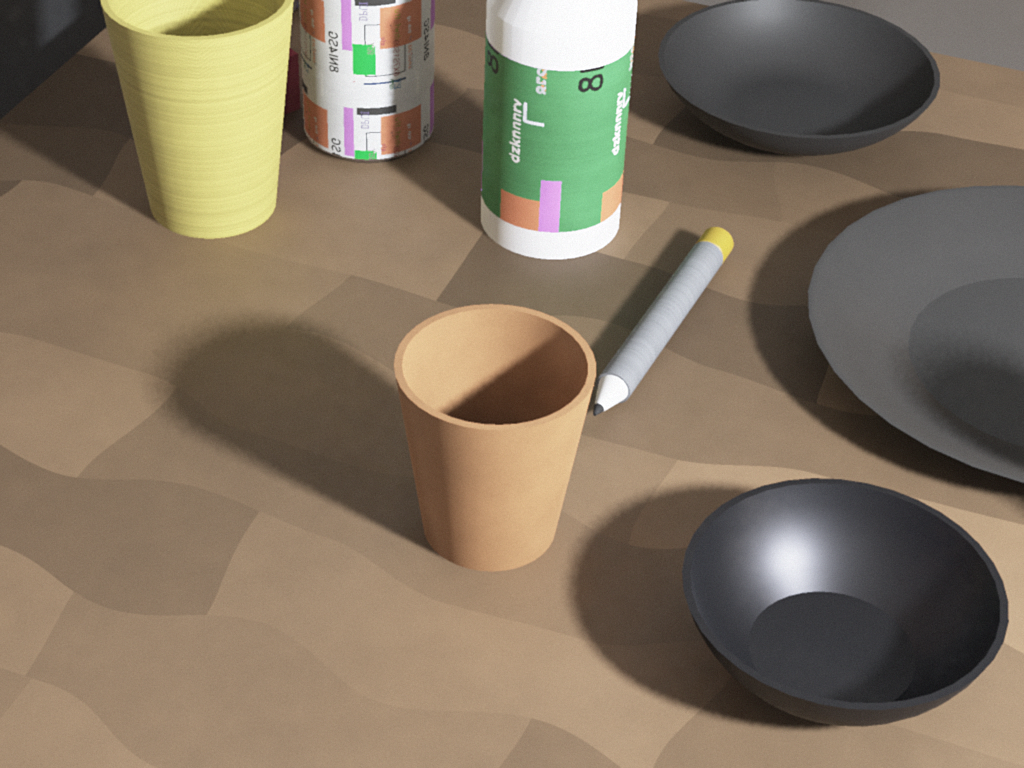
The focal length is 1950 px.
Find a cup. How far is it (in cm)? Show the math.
Position in the image: (204, 106)
Edges: (129, 119), (282, 119)
Size in pixels = 282 - 129 = 153 px
True size ≈ 6.9 cm
Distance from the camera = focal length × true size / size in pixels = 1950 × 6.9 / 153 = 87.9 cm
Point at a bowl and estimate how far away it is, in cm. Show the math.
Position in the image: (798, 74)
Edges: (666, 78), (939, 78)
Size in pixels = 939 - 666 = 273 px
True size ≈ 14.0 cm
Distance from the camera = focal length × true size / size in pixels = 1950 × 14.0 / 273 = 100.0 cm
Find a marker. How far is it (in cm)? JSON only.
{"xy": [662, 319], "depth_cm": 85.9}
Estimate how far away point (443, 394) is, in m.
0.761
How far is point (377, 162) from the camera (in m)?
0.976
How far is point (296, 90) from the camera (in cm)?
100.6
